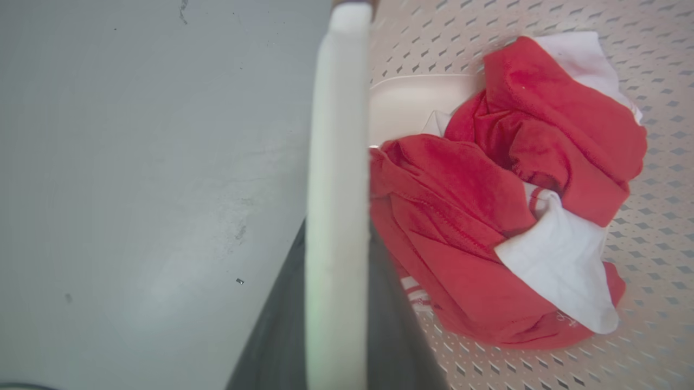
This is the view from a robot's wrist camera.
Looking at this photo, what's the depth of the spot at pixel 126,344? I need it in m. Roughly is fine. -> Its depth is about 0.31 m.
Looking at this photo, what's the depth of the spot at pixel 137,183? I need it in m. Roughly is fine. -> Its depth is about 0.30 m.
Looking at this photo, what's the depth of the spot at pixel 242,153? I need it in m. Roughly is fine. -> Its depth is about 0.30 m.
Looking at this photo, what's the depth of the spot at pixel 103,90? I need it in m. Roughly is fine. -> Its depth is about 0.31 m.
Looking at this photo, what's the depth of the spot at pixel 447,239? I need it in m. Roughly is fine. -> Its depth is about 0.18 m.
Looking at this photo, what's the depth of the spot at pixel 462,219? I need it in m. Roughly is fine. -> Its depth is about 0.18 m.
